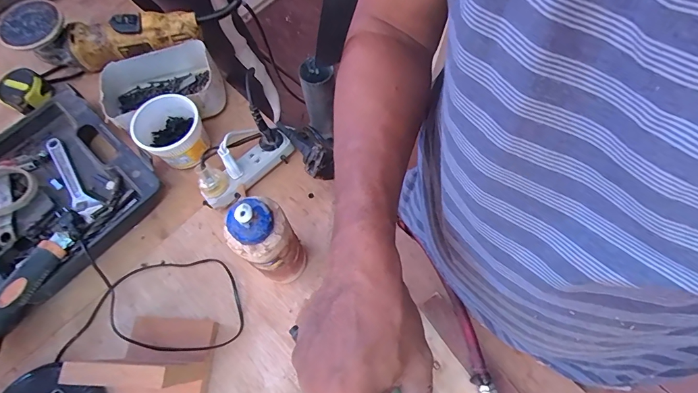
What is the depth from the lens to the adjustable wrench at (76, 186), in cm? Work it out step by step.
Edges: (45, 143), (93, 214)
Physical size across the line of sight ≈ 13.1 cm
Apparent size = √((93 - 45)² + (214 - 143)²) = 86 px
Focal length ≈ 380 px
Depth = focal length · physical size / apparent size = 380 · 13.1 / 86 = 57.9 cm
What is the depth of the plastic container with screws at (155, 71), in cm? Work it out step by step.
Edges: (101, 106), (221, 72)
Physical size across the line of sight ≈ 20.3 cm
Apparent size = √((221 - 101)² + (106 - 72)²) = 125 px
Depth = focal length · physical size / apparent size = 380 · 20.3 / 125 = 61.7 cm
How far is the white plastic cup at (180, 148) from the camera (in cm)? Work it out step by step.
Edges: (140, 106), (206, 150)
Physical size across the line of sight ≈ 11.8 cm
Apparent size = √((206 - 140)² + (150 - 106)²) = 79 px
Depth = focal length · physical size / apparent size = 380 · 11.8 / 79 = 56.8 cm
